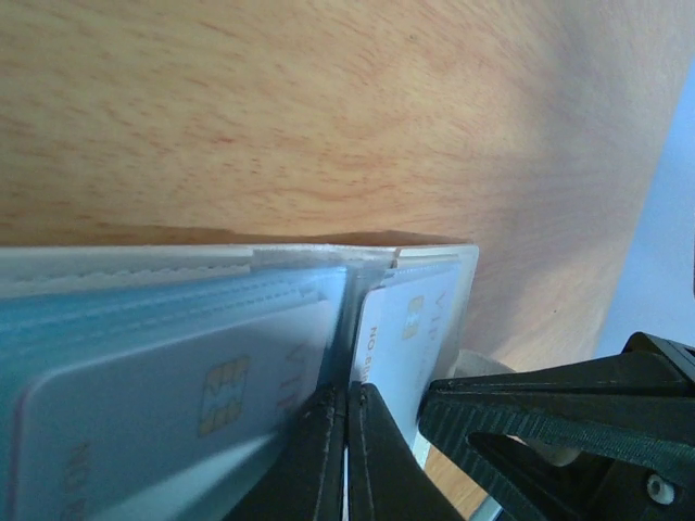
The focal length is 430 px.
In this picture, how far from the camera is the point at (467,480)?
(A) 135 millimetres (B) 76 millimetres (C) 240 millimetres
C
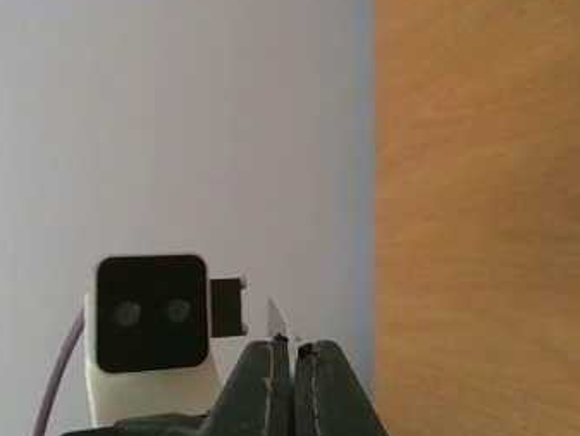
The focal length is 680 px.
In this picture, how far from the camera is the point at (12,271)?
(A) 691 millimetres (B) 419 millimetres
A
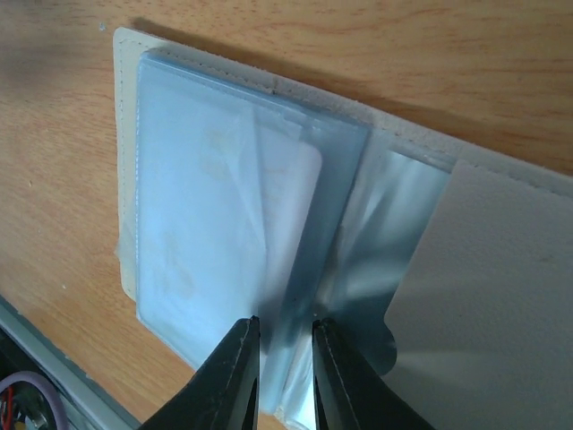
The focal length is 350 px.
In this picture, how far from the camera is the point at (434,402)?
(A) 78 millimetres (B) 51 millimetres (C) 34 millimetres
A
